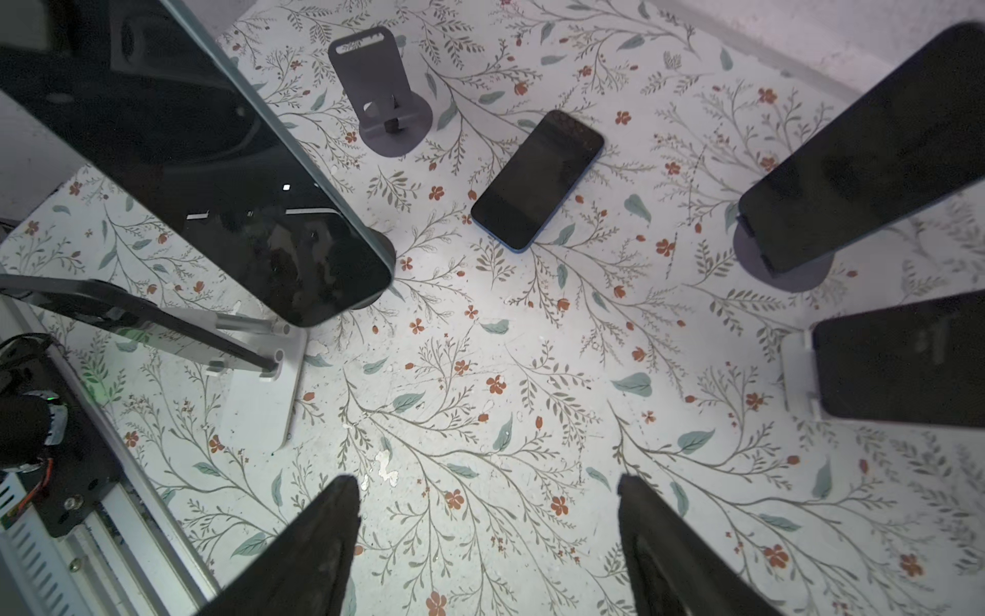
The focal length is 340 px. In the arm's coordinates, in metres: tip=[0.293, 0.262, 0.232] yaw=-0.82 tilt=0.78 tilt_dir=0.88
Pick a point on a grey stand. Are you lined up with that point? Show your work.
Grey stand: at (395, 114)
Where the gripper would land if lowered vertically: (517, 438)
Error right in the picture ≈ -0.114 m
Error up in the picture ≈ 0.293 m
Picture right, in the arm's axes = (cos(yaw), sin(yaw)) = (cos(-0.82), sin(-0.82)) = (0.682, -0.731)
Picture up, in the arm's axes = (-sin(yaw), cos(yaw)) = (0.731, 0.682)
Move = error right · picture right + error up · picture up = -0.114 · (0.682, -0.731) + 0.293 · (0.731, 0.682) = (0.136, 0.283) m
Goal = tip + move = (0.293, 0.262) + (0.136, 0.283) = (0.429, 0.545) m
Distance to move = √(0.136² + 0.283²) = 0.314 m
Lined up (within 0.02 m)? 0.314 ≥ 0.02, so no
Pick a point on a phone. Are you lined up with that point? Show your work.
Phone: at (531, 187)
Where the gripper would land if lowered vertically: (517, 438)
Error right in the picture ≈ 0.021 m
Error up in the picture ≈ 0.224 m
Picture right, in the arm's axes = (cos(yaw), sin(yaw)) = (cos(-0.82), sin(-0.82)) = (0.682, -0.731)
Picture up, in the arm's axes = (-sin(yaw), cos(yaw)) = (0.731, 0.682)
Move = error right · picture right + error up · picture up = 0.021 · (0.682, -0.731) + 0.224 · (0.731, 0.682) = (0.178, 0.137) m
Goal = tip + move = (0.293, 0.262) + (0.178, 0.137) = (0.471, 0.399) m
Distance to move = √(0.178² + 0.137²) = 0.225 m
Lined up (within 0.02 m)? 0.225 ≥ 0.02, so no
